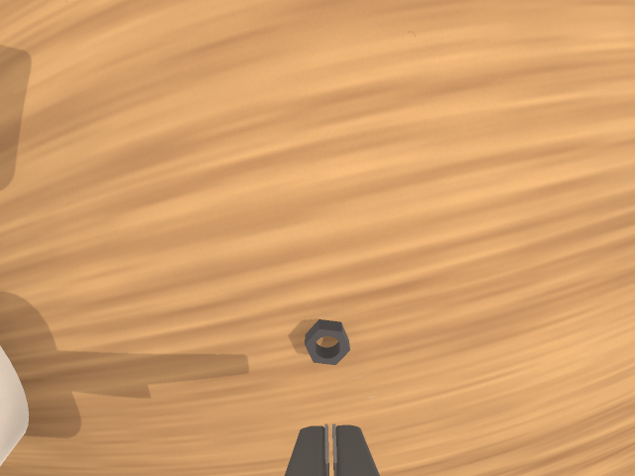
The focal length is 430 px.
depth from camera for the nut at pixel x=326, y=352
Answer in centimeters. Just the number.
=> 13.7
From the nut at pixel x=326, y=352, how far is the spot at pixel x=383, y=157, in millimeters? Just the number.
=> 65
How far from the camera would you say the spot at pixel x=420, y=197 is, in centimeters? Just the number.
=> 12.5
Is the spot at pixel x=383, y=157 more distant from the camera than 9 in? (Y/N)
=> N
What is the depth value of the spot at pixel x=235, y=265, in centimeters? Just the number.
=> 13.1
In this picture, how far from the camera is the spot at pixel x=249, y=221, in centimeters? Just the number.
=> 12.7
